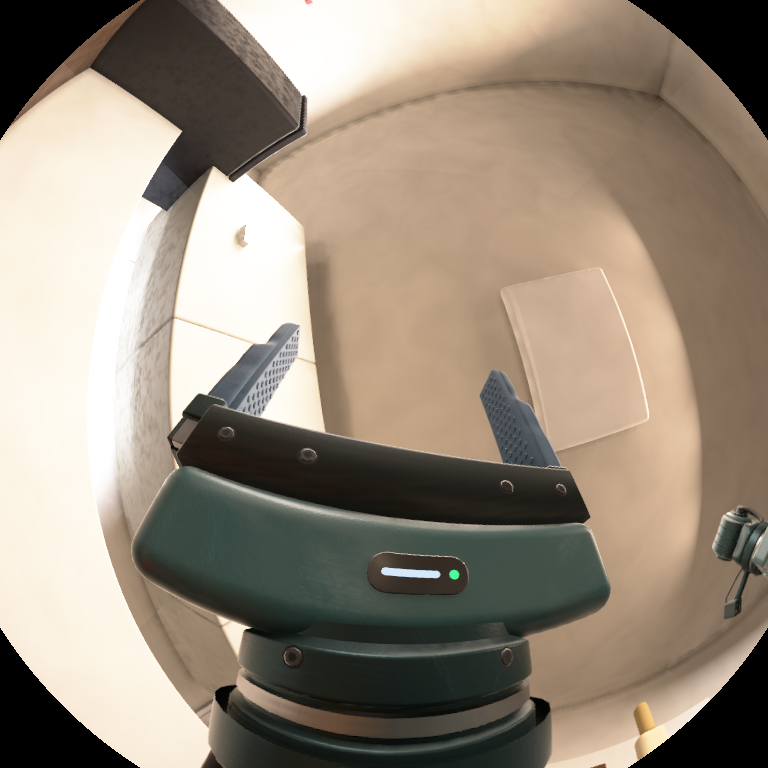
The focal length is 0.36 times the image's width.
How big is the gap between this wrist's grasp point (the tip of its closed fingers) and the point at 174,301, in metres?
0.828

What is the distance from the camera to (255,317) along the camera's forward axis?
0.979 meters

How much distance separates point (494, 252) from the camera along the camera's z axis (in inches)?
49.94

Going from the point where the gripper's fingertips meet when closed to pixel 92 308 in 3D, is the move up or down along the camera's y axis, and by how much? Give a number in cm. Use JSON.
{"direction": "up", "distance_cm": 15.6}

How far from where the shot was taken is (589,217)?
1077mm

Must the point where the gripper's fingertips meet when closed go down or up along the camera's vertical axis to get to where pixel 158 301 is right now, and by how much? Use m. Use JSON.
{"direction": "up", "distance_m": 0.269}

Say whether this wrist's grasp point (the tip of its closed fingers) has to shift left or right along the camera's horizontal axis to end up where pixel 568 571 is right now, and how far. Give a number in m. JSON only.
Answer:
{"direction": "right", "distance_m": 0.036}

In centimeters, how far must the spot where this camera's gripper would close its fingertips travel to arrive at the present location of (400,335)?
126.9

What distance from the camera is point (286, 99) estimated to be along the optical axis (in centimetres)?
65.0

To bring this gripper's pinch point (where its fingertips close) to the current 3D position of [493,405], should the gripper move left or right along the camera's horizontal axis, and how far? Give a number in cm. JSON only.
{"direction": "right", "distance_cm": 5.3}

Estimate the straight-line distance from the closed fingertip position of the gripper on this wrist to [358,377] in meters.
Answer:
1.305

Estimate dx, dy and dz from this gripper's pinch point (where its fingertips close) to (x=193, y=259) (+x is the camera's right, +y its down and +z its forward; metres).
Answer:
(-0.647, -0.406, 0.547)

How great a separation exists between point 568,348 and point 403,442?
0.904 m

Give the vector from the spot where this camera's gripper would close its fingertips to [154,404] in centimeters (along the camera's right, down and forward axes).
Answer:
(-67.9, 7.3, 45.2)

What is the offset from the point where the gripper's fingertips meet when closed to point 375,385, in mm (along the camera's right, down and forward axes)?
(-50, 20, 1258)

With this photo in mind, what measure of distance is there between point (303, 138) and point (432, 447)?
10.188 ft

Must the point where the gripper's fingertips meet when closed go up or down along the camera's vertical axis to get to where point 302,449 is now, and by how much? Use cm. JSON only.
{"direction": "down", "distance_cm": 2.8}

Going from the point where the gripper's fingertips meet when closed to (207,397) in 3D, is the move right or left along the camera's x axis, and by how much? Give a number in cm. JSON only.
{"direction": "left", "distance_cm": 6.4}

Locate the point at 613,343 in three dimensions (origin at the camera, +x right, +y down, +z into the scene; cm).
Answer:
(105.9, -18.7, 94.5)

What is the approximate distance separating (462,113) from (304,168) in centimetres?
151.3
